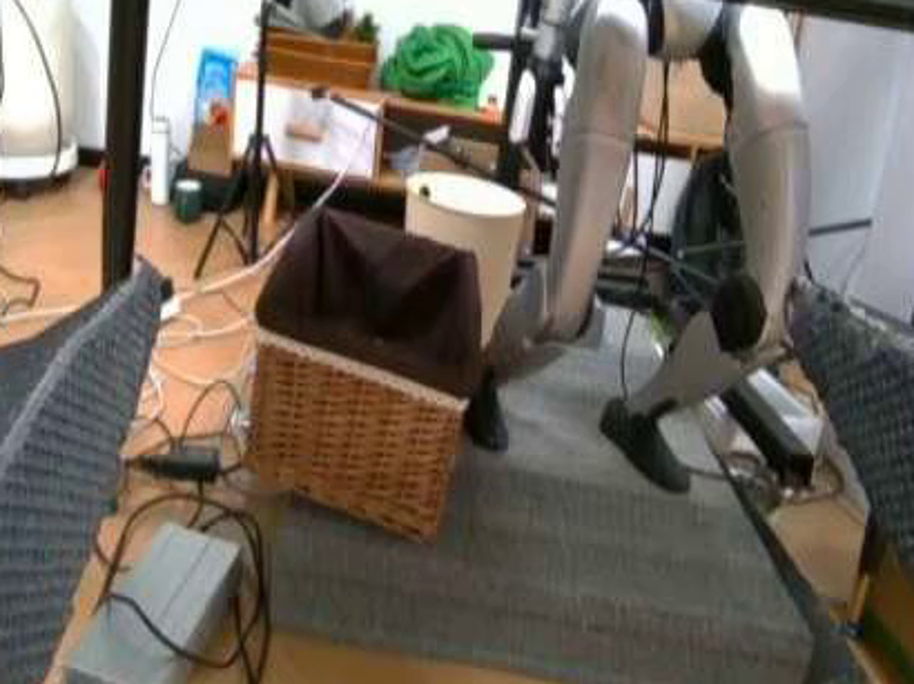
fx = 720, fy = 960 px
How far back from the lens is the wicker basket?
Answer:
Roughly 1.027 meters
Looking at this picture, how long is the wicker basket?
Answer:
Roughly 0.289 meters
